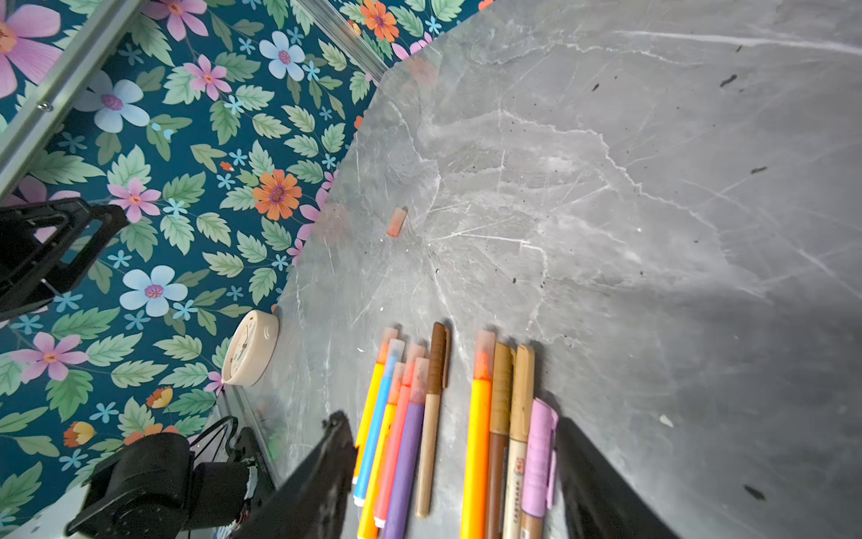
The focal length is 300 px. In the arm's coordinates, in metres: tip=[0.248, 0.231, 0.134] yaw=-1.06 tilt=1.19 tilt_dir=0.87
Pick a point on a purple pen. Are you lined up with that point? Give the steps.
Purple pen: pixel (402, 483)
Spot straight below the gripper: (590, 456)
Error right in the image ≈ -0.147 m
Error up in the image ≈ -0.014 m
Image right, in the arm's axes = (cos(yaw), sin(yaw)) = (cos(-1.06), sin(-1.06)) = (0.489, -0.872)
Image up, in the arm's axes = (-sin(yaw), cos(yaw)) = (0.872, 0.489)
Move = error right * image right + error up * image up = -0.147 * (0.489, -0.872) + (-0.014) * (0.872, 0.489) = (-0.084, 0.121) m
New position = tip + move = (0.248, 0.231) + (-0.084, 0.121) = (0.164, 0.352) m
Length of the move = sqrt((-0.084)^2 + 0.121^2) = 0.147 m
Lined up (within 0.02 m)? 0.147 >= 0.02, so no
